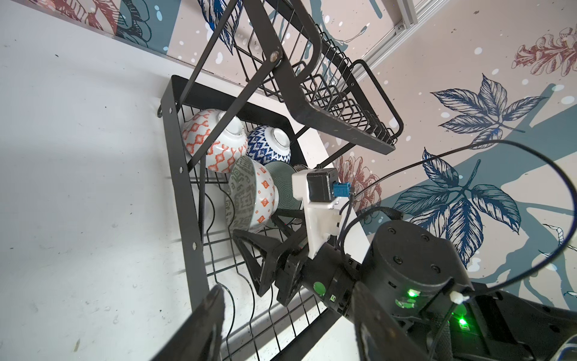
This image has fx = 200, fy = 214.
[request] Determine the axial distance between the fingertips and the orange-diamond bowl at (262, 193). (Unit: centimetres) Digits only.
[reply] 18.3
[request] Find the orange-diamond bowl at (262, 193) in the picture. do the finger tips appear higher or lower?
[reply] lower
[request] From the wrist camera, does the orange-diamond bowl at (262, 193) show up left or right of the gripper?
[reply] left
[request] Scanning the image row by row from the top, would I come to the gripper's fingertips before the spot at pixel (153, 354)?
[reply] yes
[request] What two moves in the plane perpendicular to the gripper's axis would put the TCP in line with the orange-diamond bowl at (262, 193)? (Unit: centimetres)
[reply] 3.5 left; 6.1 down
